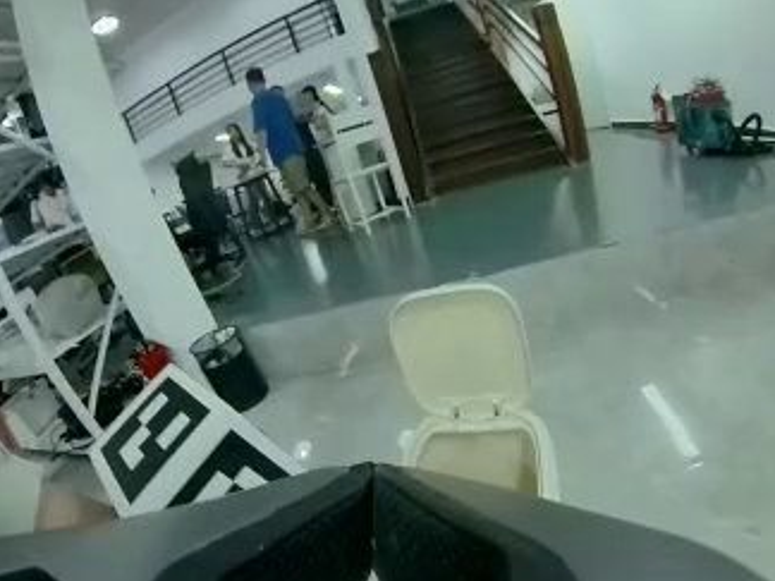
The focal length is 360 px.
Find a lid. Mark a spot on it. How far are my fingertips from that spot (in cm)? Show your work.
Where the fingertips would meet: pixel (358, 464), depth ≈ 10.7 cm
Lid: pixel (460, 338), depth ≈ 48.8 cm
Ahead = object depth - fingertip depth = 48.8 - 10.7 = 38.1 cm
Right of the fingertips ≈ 11.7 cm
Down from the fingertips ≈ 0.7 cm
Total distance = √(ahead² + right² + down²) = √(38.1² + 11.7² + 0.7²) = 39.9 cm
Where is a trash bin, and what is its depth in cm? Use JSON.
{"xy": [230, 371], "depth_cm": 143.5}
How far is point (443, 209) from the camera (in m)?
2.43
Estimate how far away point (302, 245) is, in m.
2.90
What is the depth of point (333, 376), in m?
1.50
